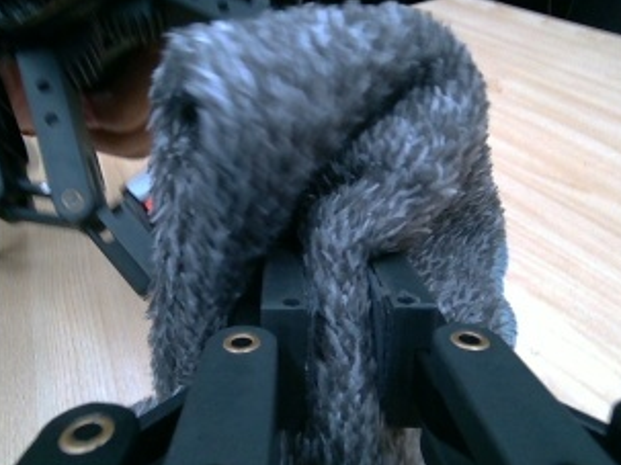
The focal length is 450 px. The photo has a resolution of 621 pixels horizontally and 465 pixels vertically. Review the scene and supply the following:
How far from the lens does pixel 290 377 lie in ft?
0.238

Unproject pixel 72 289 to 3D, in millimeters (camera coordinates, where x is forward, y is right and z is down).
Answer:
(253, -139, 34)

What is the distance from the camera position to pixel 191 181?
0.257 feet

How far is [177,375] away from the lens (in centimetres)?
8.8

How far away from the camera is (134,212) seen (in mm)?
114

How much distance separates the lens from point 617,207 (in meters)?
0.277

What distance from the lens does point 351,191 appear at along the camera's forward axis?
8.6 centimetres

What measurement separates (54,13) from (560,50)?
479 mm

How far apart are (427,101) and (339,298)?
0.043 m

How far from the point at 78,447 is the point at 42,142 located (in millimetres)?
88

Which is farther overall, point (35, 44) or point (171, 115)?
point (35, 44)

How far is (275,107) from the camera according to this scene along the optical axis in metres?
0.076

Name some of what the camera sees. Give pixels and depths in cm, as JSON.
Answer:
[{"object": "fuzzy grey cloth", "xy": [318, 177], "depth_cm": 8.7}]

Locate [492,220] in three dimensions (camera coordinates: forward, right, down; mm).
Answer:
(114, 46, -3)

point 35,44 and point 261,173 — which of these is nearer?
point 261,173

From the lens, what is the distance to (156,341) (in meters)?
0.089

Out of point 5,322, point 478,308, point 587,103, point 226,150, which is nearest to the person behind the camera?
point 226,150

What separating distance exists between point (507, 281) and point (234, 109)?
0.208 m
